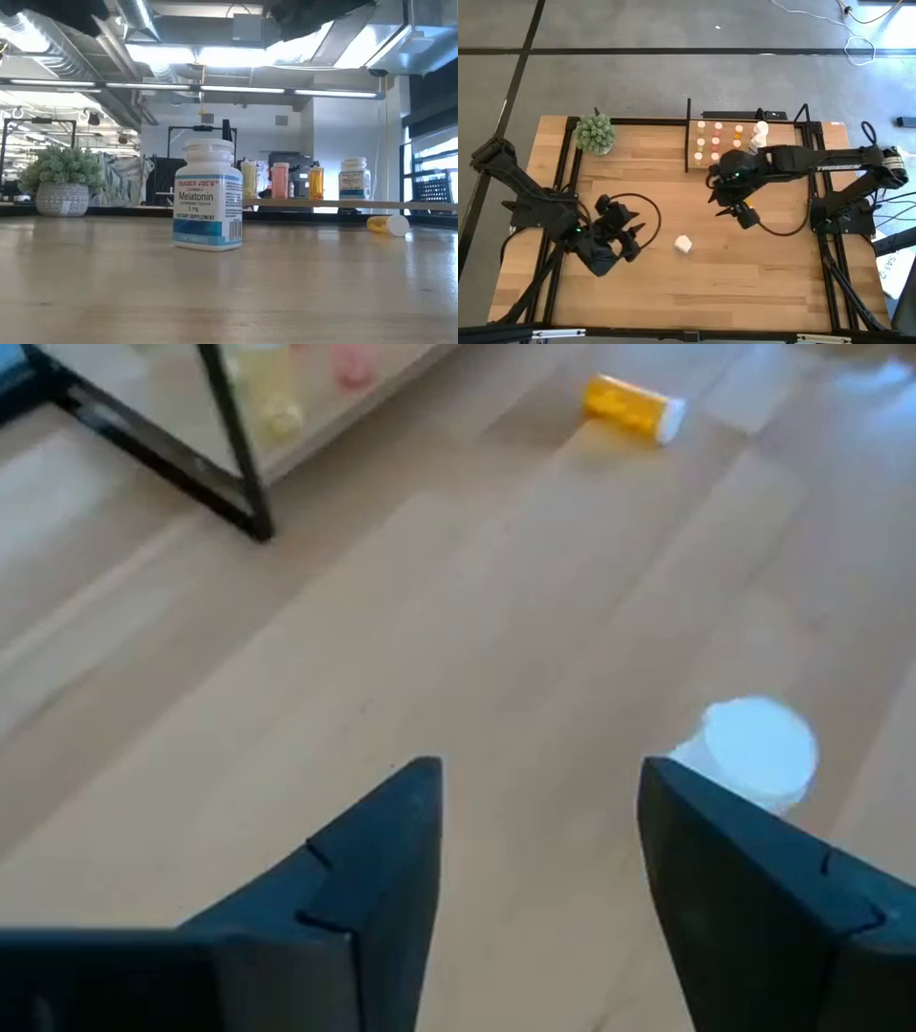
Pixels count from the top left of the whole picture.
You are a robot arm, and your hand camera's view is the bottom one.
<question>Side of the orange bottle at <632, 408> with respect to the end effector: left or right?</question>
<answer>Right.</answer>
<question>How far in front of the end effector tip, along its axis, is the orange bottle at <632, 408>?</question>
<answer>Approximately 39.4 cm.</answer>
